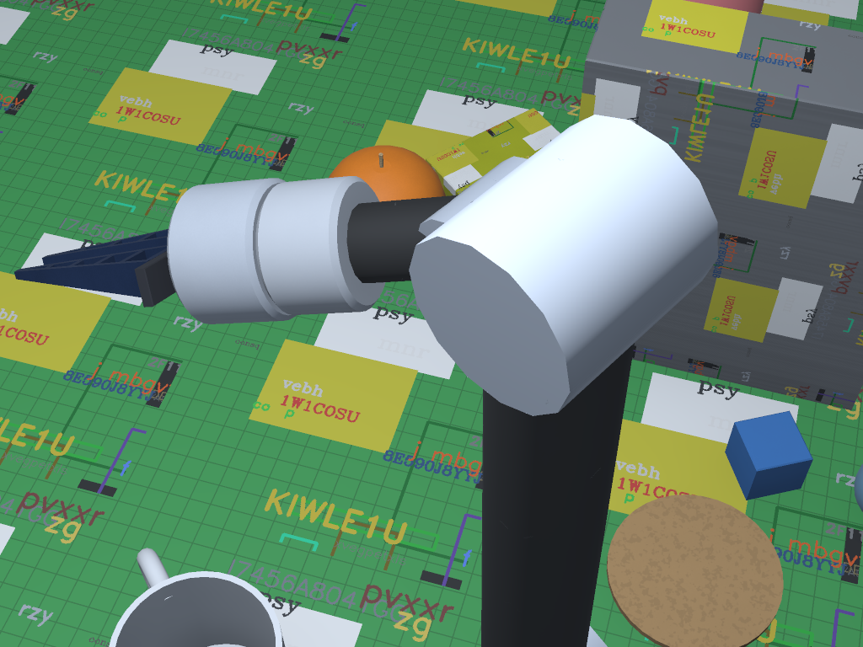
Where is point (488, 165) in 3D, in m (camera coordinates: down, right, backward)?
(-0.104, 0.037, -0.837)

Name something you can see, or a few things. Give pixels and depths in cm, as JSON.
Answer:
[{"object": "mug", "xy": [195, 612], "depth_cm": 62.9}]

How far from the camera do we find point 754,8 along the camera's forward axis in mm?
727

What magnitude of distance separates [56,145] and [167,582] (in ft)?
1.344

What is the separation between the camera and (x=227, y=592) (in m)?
0.612

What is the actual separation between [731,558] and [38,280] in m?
0.403

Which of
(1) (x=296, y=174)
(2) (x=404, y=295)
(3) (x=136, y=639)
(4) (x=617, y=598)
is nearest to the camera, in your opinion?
(3) (x=136, y=639)

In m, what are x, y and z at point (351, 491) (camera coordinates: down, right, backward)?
(0.095, -0.045, -0.722)

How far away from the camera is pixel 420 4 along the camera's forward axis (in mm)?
986

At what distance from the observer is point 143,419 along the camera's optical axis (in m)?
0.753

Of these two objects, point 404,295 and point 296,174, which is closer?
point 404,295

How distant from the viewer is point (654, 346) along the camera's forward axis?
75.9cm

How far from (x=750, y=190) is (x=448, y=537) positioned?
0.809ft

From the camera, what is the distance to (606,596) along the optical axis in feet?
2.233

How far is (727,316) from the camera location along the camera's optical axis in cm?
71.9

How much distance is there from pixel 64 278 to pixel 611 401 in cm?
41.5

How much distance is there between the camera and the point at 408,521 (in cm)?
71.0

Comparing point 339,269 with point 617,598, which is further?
point 617,598
